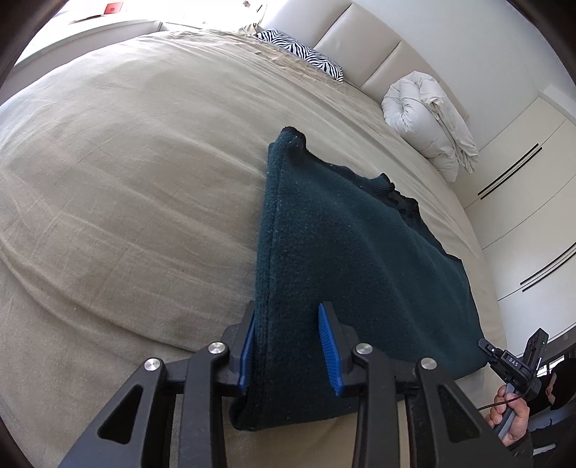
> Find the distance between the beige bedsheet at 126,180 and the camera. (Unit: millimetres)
approx. 109 mm
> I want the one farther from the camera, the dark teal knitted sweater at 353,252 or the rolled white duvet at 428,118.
the rolled white duvet
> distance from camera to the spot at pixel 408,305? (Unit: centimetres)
approx. 19.4 cm
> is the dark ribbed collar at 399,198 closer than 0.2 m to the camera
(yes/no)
no
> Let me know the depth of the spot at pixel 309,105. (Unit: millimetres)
approx. 380 mm
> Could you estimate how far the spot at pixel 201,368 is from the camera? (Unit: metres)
approx. 0.062 m
